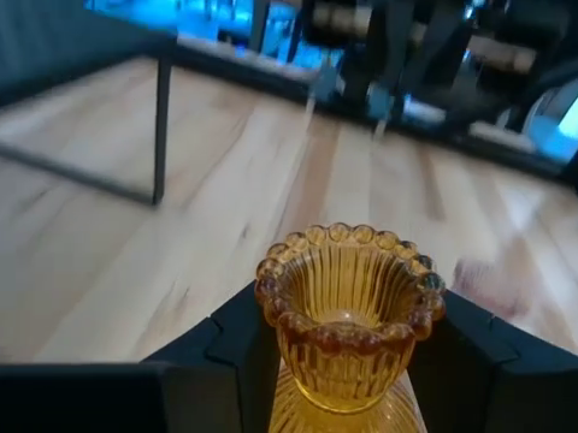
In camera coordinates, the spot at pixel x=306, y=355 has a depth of 7.5 cm.
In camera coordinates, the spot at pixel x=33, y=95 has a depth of 16.4 cm.
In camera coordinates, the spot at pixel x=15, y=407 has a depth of 3.7 cm.
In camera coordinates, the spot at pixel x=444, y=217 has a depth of 43.1 cm.
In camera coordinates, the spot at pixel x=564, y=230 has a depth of 47.3 cm.
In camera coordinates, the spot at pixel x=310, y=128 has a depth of 54.2 cm.
